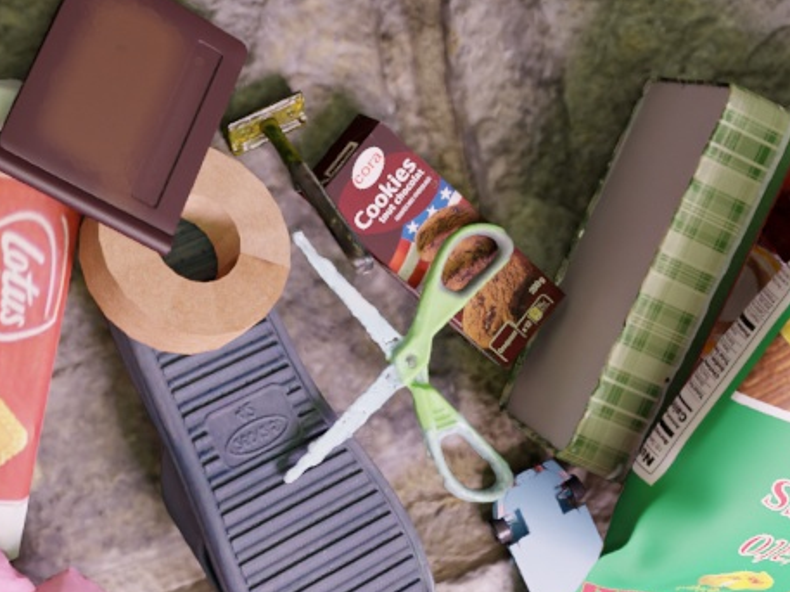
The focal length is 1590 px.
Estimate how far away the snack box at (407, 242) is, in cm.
81.3
